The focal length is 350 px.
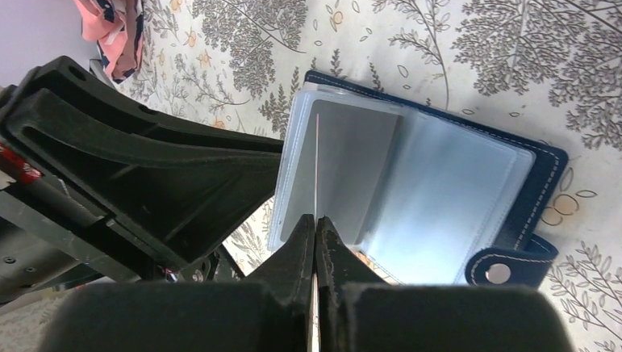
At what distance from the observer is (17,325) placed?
185.1 centimetres

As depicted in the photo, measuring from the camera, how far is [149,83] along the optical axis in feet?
1.359

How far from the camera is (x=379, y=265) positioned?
22.3 cm

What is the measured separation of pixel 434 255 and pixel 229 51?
23.1cm

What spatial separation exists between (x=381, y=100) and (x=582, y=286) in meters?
0.132

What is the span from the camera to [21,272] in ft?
0.507

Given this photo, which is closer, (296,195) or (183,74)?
(296,195)

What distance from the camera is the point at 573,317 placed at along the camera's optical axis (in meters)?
0.155

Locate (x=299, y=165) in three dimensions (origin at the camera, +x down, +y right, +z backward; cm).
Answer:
(-0.6, -0.6, -18.2)

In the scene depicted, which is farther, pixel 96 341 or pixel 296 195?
pixel 296 195

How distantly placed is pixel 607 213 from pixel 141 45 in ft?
1.486

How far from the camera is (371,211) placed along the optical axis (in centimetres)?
21.9

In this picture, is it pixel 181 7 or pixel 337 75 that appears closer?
pixel 337 75

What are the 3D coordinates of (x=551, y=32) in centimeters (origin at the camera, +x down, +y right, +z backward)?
(-6.1, 10.2, -14.6)

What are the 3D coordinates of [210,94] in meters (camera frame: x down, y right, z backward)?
(-0.077, -0.094, -0.330)

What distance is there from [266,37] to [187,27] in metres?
0.120

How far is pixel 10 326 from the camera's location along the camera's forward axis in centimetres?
183.2

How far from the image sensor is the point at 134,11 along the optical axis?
40.6cm

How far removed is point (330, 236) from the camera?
0.114 metres

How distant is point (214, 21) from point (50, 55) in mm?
360

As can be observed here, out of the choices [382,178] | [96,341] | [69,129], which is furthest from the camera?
[382,178]

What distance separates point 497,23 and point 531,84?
0.108 feet

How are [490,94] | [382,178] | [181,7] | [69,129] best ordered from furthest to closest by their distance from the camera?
[181,7] → [382,178] → [490,94] → [69,129]
